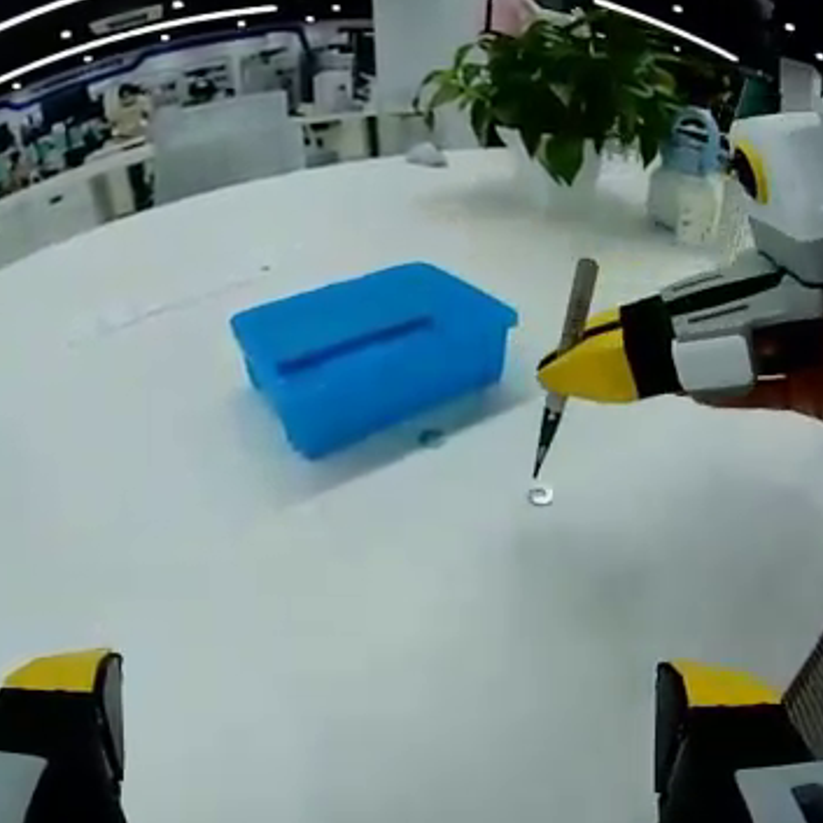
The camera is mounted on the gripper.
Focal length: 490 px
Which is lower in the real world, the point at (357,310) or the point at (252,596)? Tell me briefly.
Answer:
It's the point at (252,596).
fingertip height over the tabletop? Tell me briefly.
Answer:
I'd estimate 8.9 centimetres.
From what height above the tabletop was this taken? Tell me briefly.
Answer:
It's 20.8 centimetres up.
